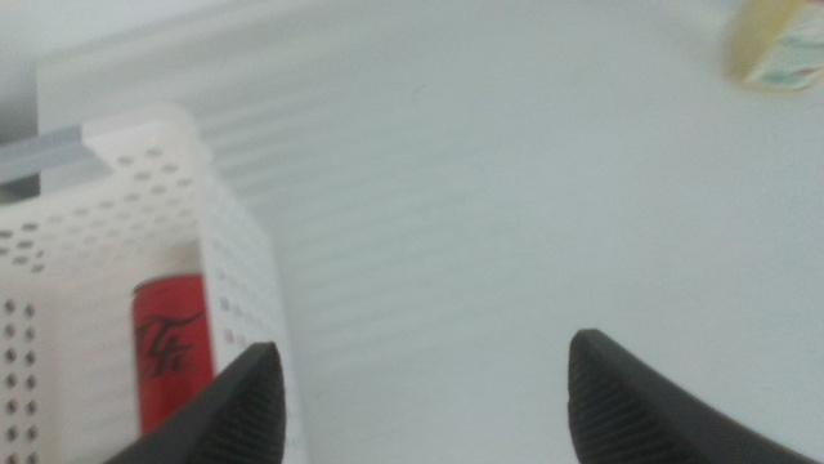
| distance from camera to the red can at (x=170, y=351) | 32 centimeters |
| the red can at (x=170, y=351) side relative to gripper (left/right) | left |
